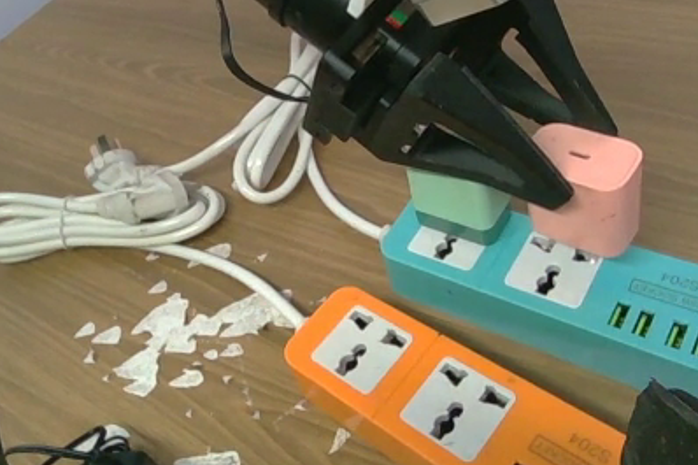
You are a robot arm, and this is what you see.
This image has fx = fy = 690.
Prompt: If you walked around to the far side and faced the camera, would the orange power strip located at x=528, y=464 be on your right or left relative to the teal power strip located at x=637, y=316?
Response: Right

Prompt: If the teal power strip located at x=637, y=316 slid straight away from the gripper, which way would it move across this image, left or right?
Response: Right

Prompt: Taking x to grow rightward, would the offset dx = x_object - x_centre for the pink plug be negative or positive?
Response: Positive

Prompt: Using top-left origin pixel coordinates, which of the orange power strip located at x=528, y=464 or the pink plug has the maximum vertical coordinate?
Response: The orange power strip

